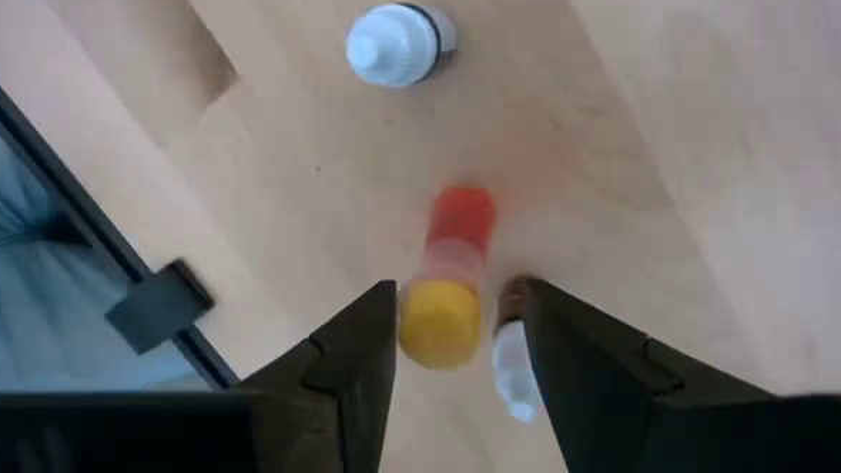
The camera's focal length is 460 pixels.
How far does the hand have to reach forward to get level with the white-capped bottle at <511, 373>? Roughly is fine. About 6 mm.
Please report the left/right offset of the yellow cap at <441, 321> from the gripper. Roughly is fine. Left: 5 mm.
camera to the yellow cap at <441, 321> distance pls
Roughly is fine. About 99 mm.
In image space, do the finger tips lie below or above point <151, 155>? Below.
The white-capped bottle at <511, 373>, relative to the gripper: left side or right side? Right.
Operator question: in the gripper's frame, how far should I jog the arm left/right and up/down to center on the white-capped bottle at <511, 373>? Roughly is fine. Right: 15 mm, then down: 27 mm.
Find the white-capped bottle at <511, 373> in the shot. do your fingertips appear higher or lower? Higher.
